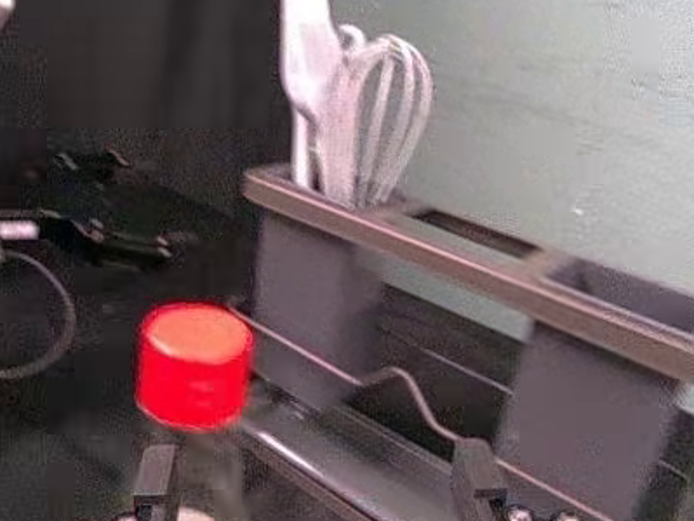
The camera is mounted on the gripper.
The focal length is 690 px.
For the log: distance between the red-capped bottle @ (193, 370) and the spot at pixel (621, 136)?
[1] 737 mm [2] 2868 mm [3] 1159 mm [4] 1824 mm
[1]
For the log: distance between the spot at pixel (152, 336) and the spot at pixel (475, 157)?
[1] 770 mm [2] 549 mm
[1]
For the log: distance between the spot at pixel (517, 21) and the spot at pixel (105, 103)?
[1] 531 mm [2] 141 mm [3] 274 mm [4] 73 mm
[1]
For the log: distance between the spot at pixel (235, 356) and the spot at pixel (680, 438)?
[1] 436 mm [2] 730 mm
[1]
